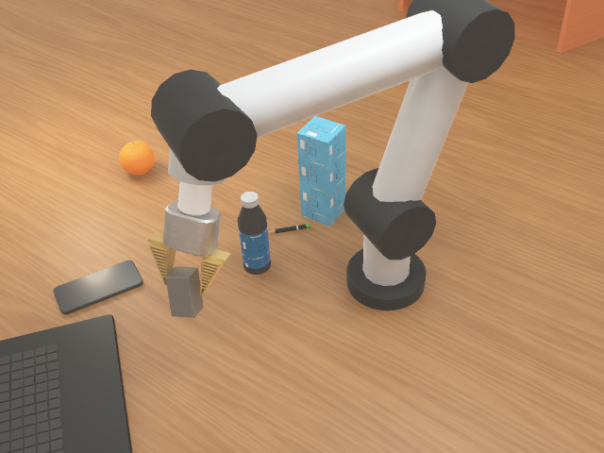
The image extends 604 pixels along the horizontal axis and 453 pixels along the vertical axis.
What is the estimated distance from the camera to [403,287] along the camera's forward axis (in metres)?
1.236

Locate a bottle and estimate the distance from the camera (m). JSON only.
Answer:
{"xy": [253, 235], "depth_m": 1.259}

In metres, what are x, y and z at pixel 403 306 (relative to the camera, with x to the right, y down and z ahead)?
(0.175, 0.137, 1.238)

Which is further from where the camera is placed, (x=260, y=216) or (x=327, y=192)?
(x=327, y=192)

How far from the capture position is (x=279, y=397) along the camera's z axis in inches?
44.03

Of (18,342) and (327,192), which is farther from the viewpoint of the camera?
(327,192)

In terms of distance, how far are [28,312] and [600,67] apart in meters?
1.474

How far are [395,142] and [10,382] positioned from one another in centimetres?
71.7

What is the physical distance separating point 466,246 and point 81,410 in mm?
738

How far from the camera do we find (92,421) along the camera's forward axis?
1.086 meters

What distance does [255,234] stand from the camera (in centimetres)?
125.8

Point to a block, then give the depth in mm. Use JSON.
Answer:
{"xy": [184, 292], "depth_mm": 1047}

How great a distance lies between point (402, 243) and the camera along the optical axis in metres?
1.152

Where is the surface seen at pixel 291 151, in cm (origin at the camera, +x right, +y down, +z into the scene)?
(-2.4, -16.8, 161.1)

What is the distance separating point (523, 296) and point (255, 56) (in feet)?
3.426

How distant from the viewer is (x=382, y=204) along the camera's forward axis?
1.133 m

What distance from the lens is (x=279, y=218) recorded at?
4.723 feet

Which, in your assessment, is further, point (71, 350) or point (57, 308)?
point (57, 308)

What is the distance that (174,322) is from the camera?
1244 mm
